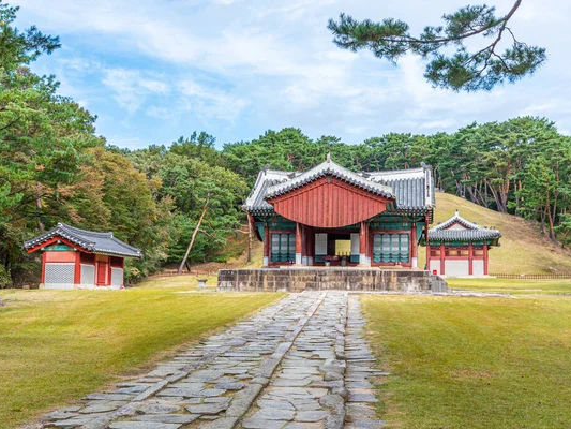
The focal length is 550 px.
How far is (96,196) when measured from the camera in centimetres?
3571

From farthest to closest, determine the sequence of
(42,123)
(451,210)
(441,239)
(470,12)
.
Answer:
(451,210)
(441,239)
(42,123)
(470,12)

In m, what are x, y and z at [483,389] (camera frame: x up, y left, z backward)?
(-1.94, -2.19, -6.15)

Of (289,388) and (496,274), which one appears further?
(496,274)

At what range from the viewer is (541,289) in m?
29.7

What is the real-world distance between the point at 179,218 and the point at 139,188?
12.9 m

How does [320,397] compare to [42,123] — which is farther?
[42,123]

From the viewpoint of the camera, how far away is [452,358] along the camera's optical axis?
807cm

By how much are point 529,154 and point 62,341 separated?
67.9m

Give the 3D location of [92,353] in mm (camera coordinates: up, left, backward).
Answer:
(-2219, 3084, -8833)

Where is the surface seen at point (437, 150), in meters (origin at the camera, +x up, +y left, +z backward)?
(9.13, -21.78, -79.51)

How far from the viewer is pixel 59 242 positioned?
3010 cm

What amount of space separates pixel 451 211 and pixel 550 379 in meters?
64.4

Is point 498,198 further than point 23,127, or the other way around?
point 498,198

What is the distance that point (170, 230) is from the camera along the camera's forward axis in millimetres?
49038

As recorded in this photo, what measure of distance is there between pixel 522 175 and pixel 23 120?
2499 inches

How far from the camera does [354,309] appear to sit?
48.0 feet

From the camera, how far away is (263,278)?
21962 mm

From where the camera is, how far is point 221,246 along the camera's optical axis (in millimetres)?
61721

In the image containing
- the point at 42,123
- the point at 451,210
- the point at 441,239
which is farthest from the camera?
the point at 451,210

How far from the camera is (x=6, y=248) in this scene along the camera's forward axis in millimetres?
35843

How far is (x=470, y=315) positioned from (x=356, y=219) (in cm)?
1109

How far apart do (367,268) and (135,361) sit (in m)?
16.4
